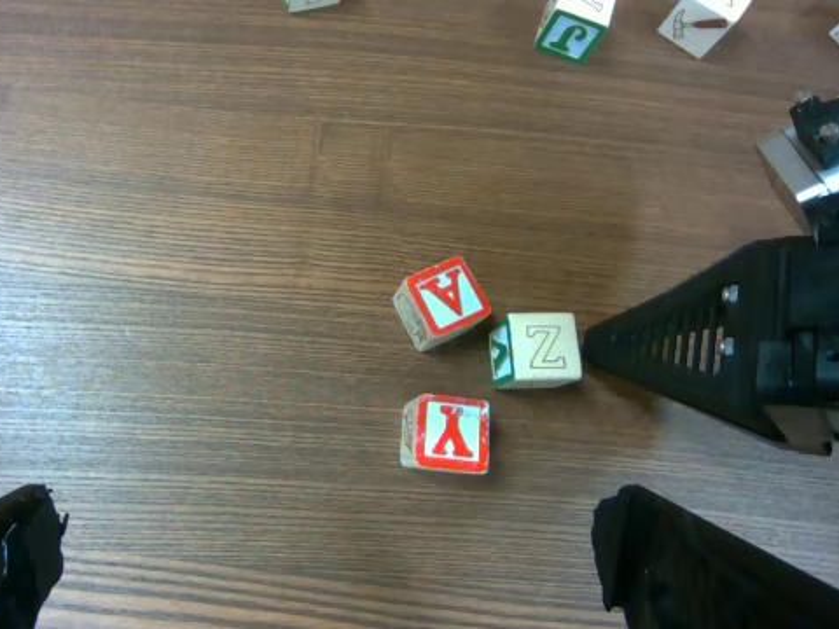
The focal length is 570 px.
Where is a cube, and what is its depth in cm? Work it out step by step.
Position in the image: (444, 437)
Edge pixels: (443, 471), (448, 397)
Apparent size = sqrt((448 - 443)^2 + (471 - 397)^2) = 74 px
True size ≈ 2.9 cm
Distance from the camera = focal length * true size / apparent size = 570 * 2.9 / 74 = 22.3 cm
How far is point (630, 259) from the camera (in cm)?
28.9
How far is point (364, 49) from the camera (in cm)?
31.2
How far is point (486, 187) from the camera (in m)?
0.294
